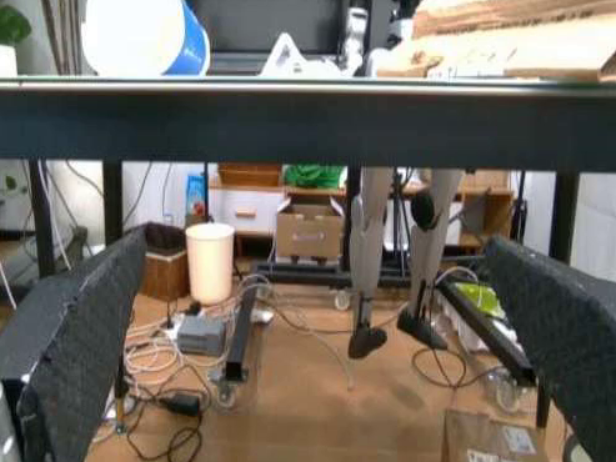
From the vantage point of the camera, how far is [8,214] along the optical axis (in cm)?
253.2

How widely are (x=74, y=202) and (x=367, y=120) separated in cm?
233.5

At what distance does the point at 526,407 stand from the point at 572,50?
51.15 inches

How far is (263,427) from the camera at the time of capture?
125.2 centimetres

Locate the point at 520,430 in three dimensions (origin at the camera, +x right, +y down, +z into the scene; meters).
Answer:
(0.475, 0.337, 0.941)

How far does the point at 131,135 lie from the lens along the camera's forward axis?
28.9 cm

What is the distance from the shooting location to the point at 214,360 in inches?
60.85

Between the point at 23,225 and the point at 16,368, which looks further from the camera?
the point at 23,225

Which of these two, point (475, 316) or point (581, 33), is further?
point (475, 316)

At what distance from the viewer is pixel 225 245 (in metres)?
1.941

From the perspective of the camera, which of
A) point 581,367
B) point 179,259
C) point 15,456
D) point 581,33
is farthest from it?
point 179,259

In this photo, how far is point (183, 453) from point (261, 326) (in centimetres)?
73.8

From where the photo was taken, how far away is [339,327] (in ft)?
6.135

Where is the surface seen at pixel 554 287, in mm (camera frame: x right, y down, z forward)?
(60, 10, 103)

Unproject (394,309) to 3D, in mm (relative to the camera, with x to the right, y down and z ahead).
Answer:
(429, 299, 2089)

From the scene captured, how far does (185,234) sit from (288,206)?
0.569 meters

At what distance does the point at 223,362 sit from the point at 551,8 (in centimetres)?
141.9

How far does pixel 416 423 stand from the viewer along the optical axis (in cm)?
131.5

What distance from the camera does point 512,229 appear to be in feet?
8.077

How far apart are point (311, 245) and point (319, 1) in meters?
1.082

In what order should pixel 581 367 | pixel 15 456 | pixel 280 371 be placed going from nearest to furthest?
pixel 15 456, pixel 581 367, pixel 280 371

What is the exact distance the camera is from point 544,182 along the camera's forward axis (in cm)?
219.4

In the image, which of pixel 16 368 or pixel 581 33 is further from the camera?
pixel 581 33
